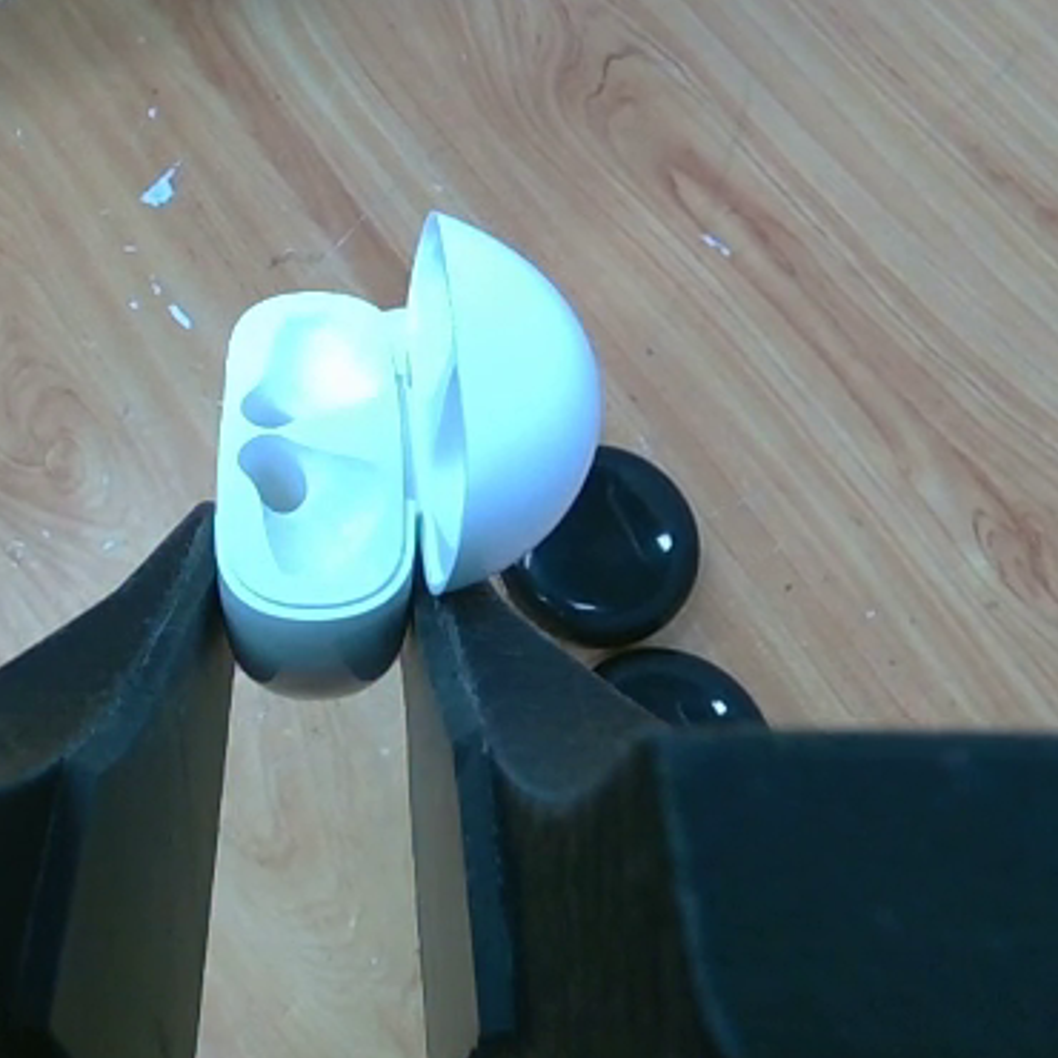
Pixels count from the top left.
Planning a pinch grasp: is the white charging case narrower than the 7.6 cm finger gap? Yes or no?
yes
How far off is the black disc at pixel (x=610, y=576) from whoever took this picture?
25.5 cm
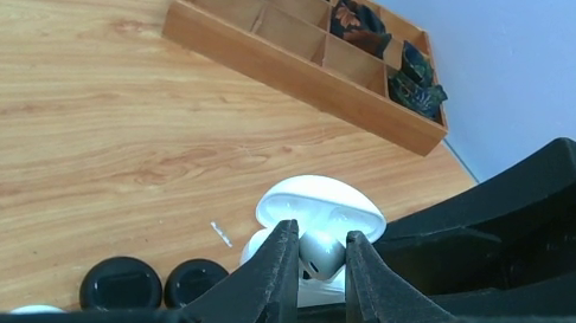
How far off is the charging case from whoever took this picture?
16.0 cm
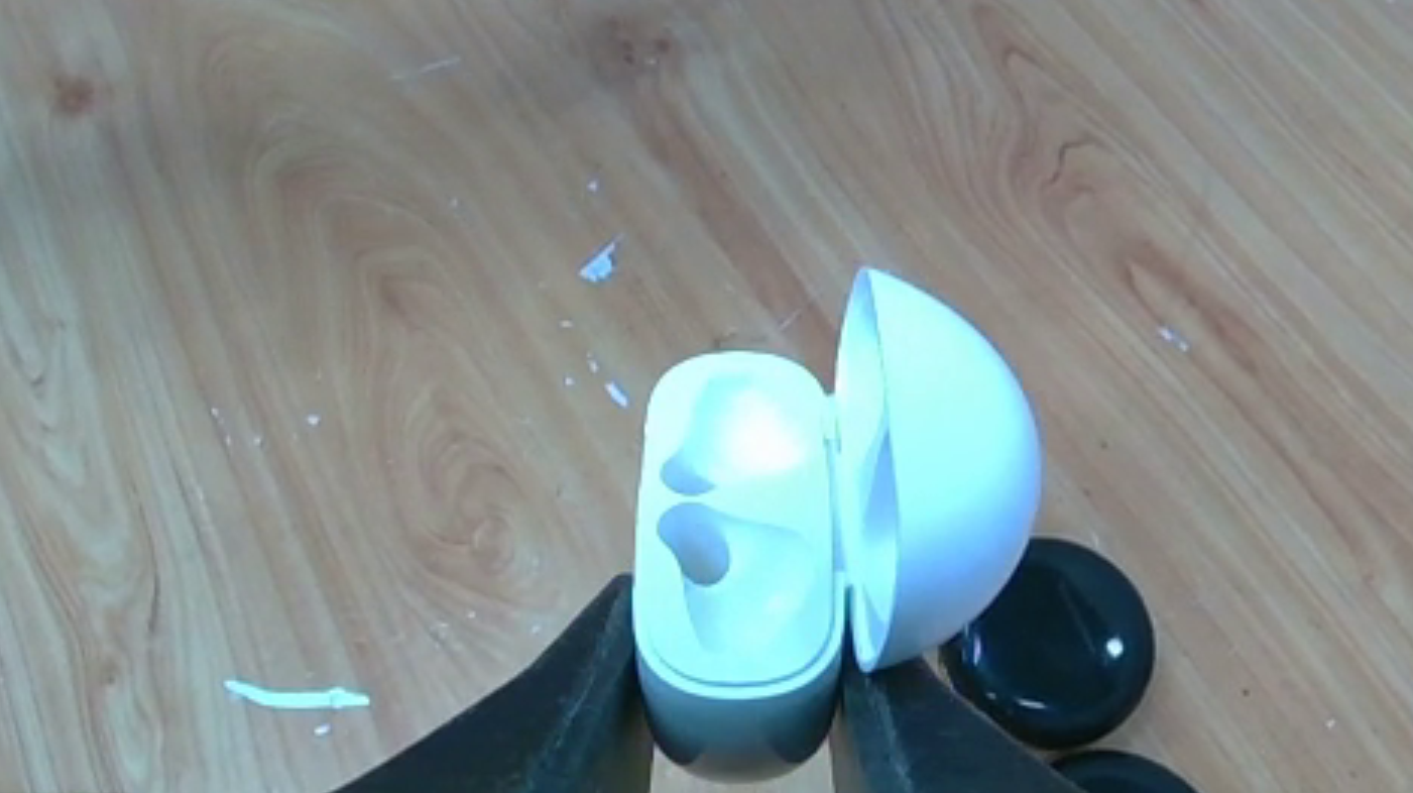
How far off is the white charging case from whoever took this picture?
11.9 cm
